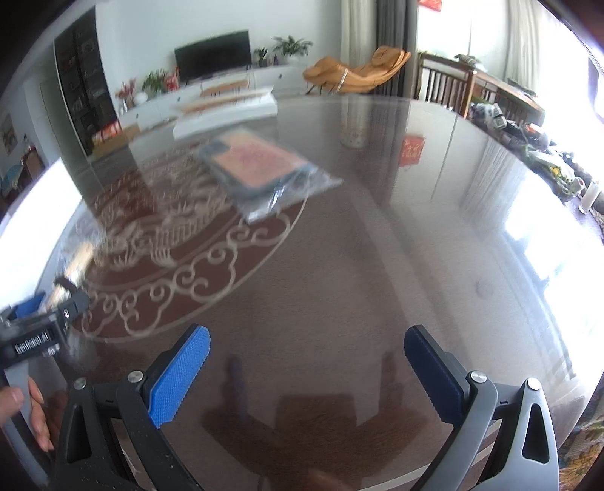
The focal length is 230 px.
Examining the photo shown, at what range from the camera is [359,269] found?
0.161 m

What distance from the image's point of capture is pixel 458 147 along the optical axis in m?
0.300

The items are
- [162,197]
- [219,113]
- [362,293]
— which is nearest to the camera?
[362,293]

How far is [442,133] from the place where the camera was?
335mm

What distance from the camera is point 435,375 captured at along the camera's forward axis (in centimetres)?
7.4

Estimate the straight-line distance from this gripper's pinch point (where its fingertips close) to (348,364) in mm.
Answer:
34

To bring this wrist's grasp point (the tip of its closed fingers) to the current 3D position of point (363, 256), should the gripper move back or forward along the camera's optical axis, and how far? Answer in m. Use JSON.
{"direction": "forward", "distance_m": 0.039}

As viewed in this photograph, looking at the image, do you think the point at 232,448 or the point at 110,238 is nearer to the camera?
the point at 232,448

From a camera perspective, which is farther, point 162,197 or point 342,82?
point 342,82

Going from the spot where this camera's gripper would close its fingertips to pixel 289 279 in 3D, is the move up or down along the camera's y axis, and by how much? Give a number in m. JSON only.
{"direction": "up", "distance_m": 0.022}

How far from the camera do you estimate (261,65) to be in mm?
2057

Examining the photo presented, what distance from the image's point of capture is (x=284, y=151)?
0.249m

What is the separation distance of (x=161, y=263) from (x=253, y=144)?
0.615 ft

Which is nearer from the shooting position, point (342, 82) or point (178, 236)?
point (178, 236)

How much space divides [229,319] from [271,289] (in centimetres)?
3.5

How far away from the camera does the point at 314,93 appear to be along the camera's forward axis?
6.835 feet

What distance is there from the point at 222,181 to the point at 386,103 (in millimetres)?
448

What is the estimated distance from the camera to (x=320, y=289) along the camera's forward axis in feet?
0.501

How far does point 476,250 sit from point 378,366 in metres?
0.141

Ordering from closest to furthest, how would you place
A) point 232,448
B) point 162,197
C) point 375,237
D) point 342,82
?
1. point 232,448
2. point 375,237
3. point 162,197
4. point 342,82

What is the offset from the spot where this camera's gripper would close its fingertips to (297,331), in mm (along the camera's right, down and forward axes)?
(-6, 7, 6)

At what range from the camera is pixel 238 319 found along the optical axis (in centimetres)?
14.1

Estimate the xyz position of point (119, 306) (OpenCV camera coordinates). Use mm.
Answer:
(-156, 40, 146)

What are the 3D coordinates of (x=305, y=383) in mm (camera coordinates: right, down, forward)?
(0, 70, 116)

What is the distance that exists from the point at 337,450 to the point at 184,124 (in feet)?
1.671

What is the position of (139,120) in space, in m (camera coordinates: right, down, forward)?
(-2.130, -1.776, 2.002)
